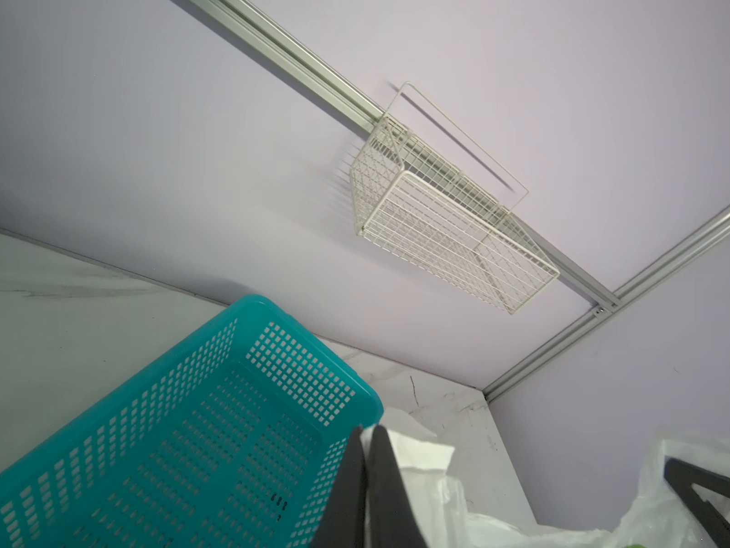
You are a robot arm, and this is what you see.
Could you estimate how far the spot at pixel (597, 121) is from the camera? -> 44.5 cm
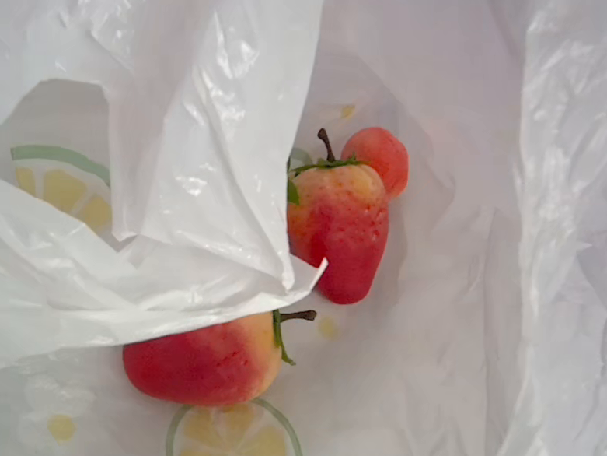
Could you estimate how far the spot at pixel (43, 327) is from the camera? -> 12.2 cm
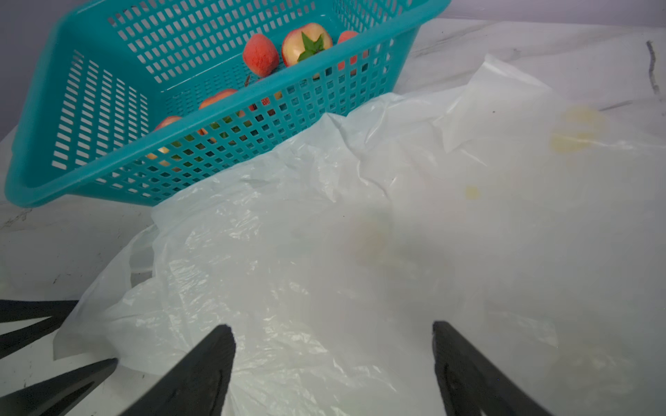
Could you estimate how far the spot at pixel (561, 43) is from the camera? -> 26.1 cm
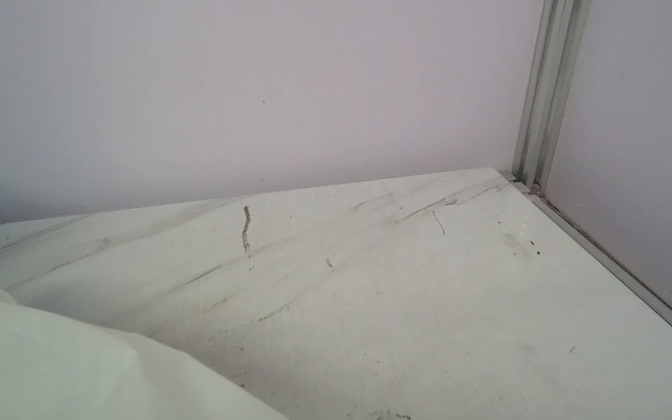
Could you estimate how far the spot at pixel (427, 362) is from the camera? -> 24.4 cm
